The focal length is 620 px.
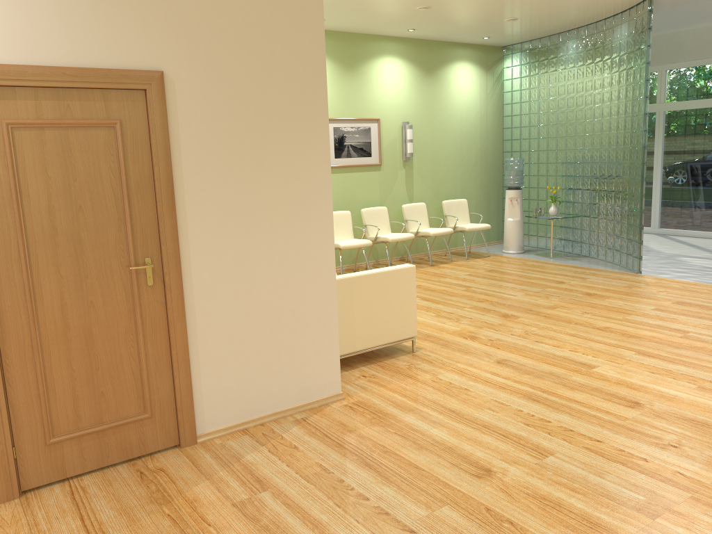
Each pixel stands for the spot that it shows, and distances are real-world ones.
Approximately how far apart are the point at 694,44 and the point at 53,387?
11012 mm

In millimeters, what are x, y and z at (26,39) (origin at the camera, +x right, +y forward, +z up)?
(-1555, 2906, 1070)

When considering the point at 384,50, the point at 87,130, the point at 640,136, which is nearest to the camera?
the point at 87,130

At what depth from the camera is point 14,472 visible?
3093 mm

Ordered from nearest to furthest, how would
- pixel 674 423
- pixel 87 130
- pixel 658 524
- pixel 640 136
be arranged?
1. pixel 658 524
2. pixel 87 130
3. pixel 674 423
4. pixel 640 136

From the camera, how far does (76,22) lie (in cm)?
302

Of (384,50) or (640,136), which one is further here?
(384,50)

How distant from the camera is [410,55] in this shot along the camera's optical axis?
9315 millimetres

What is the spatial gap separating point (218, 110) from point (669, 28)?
9.44m

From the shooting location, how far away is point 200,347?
3.60 metres

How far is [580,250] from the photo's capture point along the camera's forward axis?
30.9 ft

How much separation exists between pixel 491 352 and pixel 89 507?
10.5 feet

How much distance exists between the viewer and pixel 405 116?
9.41 meters

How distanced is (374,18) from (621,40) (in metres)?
3.28

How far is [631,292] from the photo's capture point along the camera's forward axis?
6952 millimetres

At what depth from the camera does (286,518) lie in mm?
2852

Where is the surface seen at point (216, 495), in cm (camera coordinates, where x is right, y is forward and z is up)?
(-69, 307, -114)

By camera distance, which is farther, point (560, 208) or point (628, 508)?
point (560, 208)

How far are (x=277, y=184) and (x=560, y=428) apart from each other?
223cm

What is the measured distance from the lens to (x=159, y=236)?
339 cm

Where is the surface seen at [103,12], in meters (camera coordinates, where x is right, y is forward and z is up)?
(-1.26, 3.08, 1.27)

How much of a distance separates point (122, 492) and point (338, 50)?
693 cm

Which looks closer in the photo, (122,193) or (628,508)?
(628,508)
